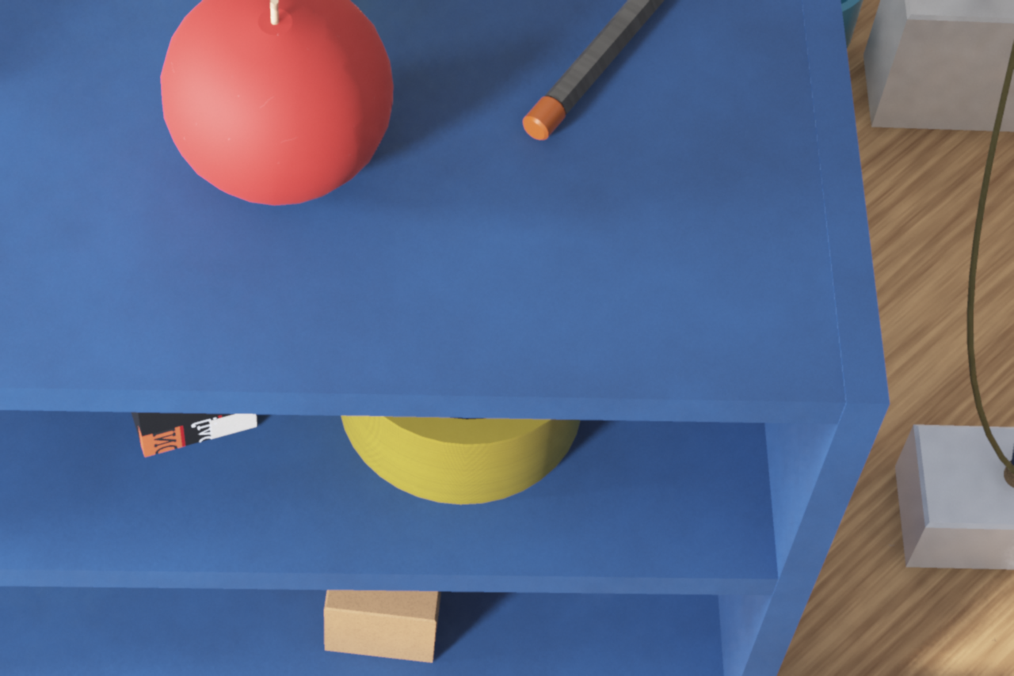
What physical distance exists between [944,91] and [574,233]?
0.595 m

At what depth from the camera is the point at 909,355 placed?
1261 millimetres

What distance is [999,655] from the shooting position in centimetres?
116.8

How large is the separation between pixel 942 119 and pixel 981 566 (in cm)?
29.1

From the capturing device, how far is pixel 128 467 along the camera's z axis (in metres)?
0.870

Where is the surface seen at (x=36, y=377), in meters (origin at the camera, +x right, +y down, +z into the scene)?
(-0.153, 0.013, 0.733)

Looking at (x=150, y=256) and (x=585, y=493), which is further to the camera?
(x=585, y=493)

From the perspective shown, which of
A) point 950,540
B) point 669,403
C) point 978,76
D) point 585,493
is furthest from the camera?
point 978,76

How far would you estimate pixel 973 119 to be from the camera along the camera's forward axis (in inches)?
52.62

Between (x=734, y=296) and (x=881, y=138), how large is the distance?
601mm

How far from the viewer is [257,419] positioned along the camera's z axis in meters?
0.885

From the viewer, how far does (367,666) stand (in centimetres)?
97.9

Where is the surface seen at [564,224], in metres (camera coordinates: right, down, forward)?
(0.020, -0.039, 0.778)

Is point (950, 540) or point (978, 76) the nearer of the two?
point (950, 540)

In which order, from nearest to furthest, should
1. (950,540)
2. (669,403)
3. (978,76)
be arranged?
(669,403)
(950,540)
(978,76)

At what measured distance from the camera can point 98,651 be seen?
975 millimetres

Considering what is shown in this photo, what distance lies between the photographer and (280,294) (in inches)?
29.75

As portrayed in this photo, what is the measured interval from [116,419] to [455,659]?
0.651ft

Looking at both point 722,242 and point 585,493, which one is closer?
point 722,242

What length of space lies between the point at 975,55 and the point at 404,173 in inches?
23.39

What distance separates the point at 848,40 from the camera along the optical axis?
4.473 ft

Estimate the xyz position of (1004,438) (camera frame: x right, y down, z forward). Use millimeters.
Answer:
(260, 52, 1178)

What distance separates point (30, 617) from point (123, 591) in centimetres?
4.2
